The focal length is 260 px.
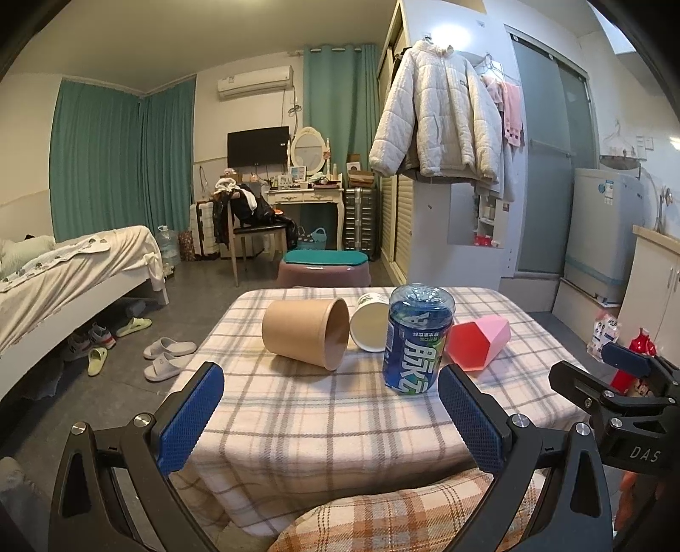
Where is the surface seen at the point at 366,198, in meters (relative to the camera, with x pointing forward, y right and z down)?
(2.318, 0.334, -0.853)

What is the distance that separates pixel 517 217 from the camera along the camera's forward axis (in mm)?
1237

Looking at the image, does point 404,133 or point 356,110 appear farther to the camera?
point 356,110

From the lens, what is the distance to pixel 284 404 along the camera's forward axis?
0.259m

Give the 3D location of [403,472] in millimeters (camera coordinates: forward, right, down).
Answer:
(195, 69, 171)

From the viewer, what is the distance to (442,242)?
1296mm

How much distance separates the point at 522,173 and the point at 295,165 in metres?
2.172

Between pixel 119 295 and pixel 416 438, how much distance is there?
1.620 m

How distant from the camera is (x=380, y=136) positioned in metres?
0.939

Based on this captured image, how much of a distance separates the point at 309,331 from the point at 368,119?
2.811 meters

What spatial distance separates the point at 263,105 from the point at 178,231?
1882mm

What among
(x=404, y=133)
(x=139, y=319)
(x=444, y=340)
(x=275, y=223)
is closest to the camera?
(x=444, y=340)

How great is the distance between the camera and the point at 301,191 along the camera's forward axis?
2.340 metres

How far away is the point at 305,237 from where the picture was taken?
7.275 feet

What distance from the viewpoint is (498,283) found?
4.512ft

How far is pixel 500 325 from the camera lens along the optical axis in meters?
0.294

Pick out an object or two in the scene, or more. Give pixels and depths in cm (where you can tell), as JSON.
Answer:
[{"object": "bed", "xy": [72, 276]}, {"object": "pink faceted cup", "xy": [477, 342], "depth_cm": 27.5}, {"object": "white cup", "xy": [367, 325], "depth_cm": 34.2}, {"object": "brown paper cup", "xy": [304, 331], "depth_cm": 28.6}, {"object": "stool", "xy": [322, 265], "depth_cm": 88.3}, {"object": "blue cut-off bottle cup", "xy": [417, 342], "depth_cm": 24.3}]

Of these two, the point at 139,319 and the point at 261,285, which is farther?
the point at 261,285
